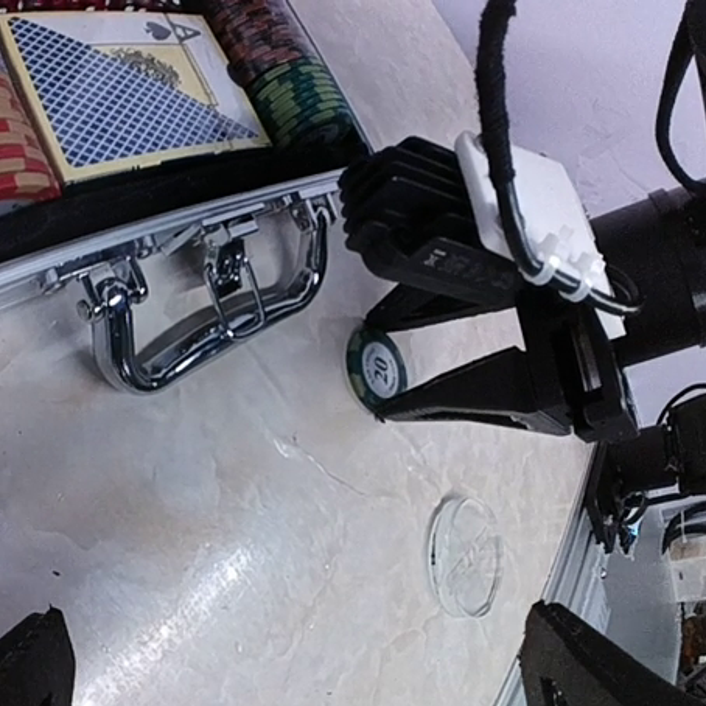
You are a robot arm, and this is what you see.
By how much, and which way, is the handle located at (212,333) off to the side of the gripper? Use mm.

left by 25

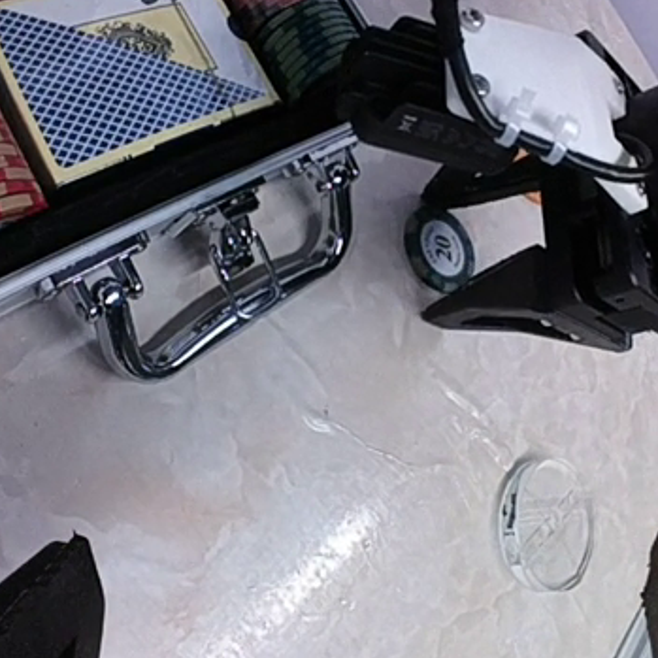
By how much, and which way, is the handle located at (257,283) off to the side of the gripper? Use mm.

left by 35

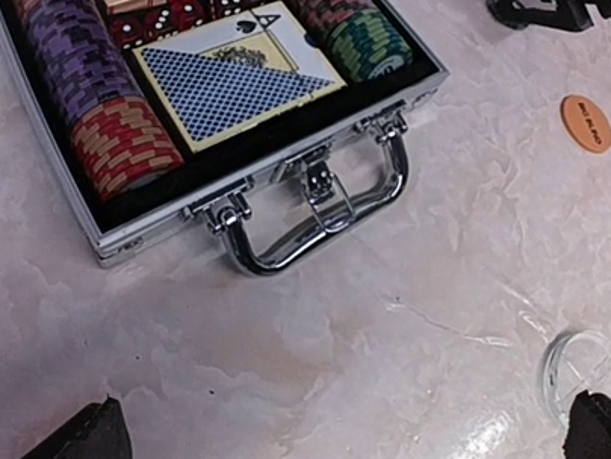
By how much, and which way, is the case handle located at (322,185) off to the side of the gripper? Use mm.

left by 8

